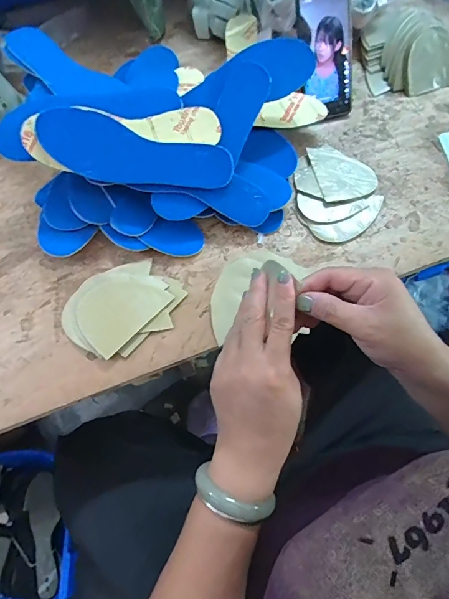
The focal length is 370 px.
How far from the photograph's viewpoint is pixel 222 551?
0.286 meters

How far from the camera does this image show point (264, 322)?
1.021 ft

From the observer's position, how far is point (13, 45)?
50.5 cm

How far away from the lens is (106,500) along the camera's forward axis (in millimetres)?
514

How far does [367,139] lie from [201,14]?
392 millimetres

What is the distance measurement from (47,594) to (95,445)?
467 mm

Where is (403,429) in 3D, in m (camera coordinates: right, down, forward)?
(0.233, 0.169, 0.477)

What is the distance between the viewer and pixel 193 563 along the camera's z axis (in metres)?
0.294

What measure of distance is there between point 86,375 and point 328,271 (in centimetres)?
29.3

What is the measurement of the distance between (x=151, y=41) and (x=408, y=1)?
498 mm

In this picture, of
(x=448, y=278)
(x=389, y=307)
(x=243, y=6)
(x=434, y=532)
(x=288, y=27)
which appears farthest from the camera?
(x=448, y=278)

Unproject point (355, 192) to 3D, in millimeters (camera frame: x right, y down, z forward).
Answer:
(179, -146, 496)

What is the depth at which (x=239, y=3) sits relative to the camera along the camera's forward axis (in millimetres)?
639

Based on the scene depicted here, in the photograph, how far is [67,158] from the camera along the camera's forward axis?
439 millimetres

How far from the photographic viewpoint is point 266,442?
0.293 meters

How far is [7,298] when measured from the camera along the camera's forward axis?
1.571ft

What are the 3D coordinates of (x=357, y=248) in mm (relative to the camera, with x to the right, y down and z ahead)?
(171, -66, 471)

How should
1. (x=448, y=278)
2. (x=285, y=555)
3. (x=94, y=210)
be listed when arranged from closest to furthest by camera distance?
1. (x=285, y=555)
2. (x=94, y=210)
3. (x=448, y=278)

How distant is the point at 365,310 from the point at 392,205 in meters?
0.278

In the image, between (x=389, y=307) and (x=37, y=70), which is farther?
(x=37, y=70)

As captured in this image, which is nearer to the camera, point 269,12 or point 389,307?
point 389,307

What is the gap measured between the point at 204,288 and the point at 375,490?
0.289 metres

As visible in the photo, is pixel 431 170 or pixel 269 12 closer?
pixel 431 170
